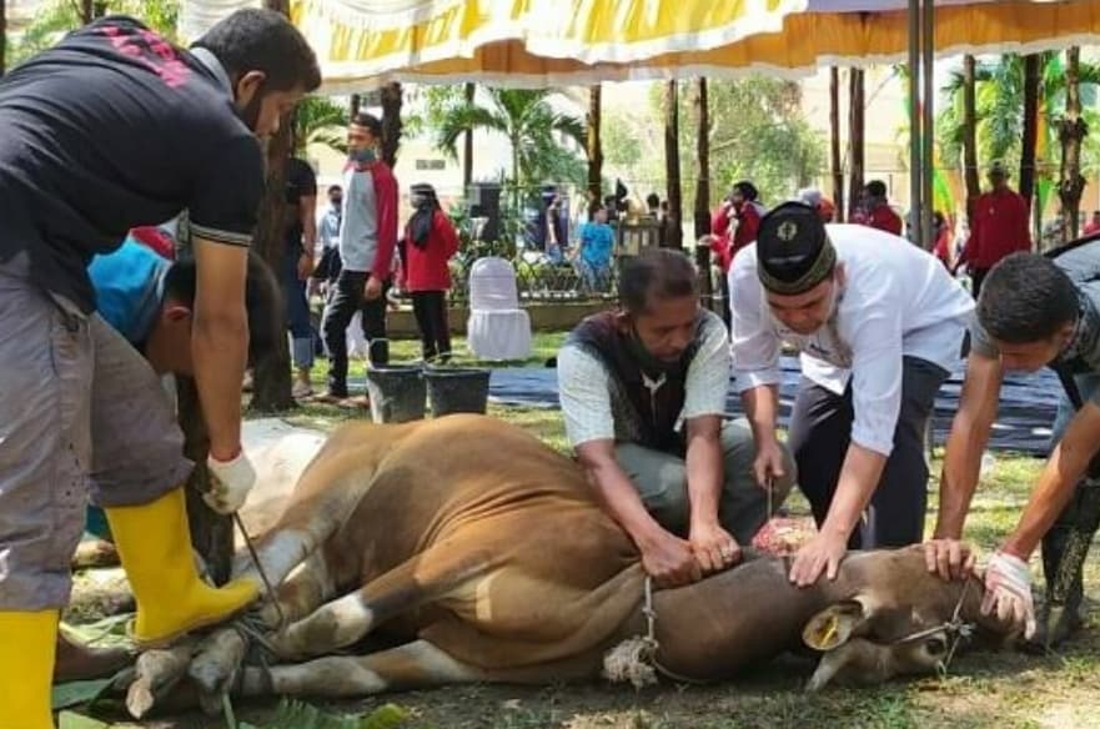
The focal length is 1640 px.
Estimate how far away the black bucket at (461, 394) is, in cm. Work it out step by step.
Edges: (427, 391), (489, 391)
Physical size ~ 32.8 cm
Size in pixels = 489 - 427 = 62 px
Distance = focal length * physical size / size in pixels = 1640 * 32.8 / 62 = 867.6 cm
